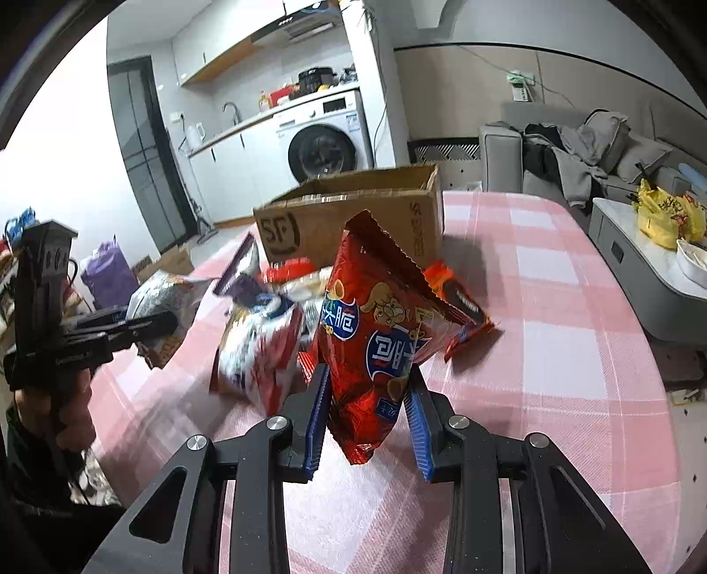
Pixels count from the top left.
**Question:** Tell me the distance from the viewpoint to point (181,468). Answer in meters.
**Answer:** Depth: 0.052 m.

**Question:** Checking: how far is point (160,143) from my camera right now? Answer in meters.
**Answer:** Its depth is about 1.850 m.

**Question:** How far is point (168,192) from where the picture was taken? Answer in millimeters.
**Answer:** Approximately 2155 mm.

